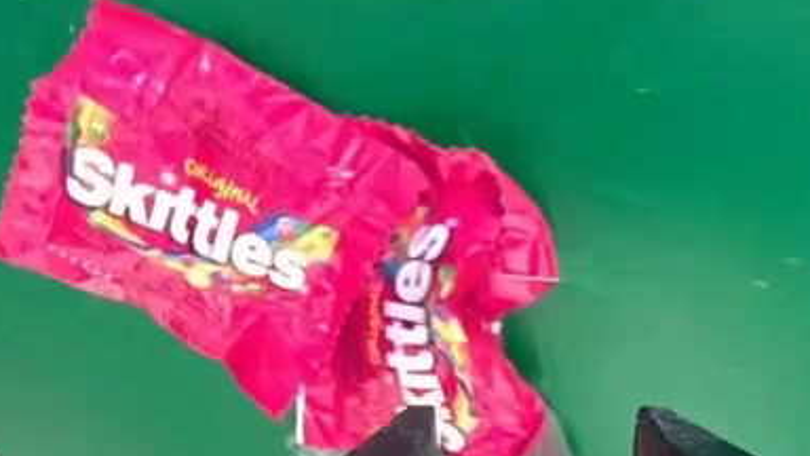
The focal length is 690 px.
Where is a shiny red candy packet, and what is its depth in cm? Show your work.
Position in the image: (207, 199)
Edge pixels: (28, 107), (360, 292)
Apparent size = √((360 - 28)² + (292 - 107)²) = 380 px
True size ≈ 8.3 cm
Distance from the camera = focal length × true size / apparent size = 690 × 8.3 / 380 = 15.1 cm
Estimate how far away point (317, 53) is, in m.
0.150
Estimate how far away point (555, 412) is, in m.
0.181
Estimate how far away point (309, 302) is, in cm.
16.5
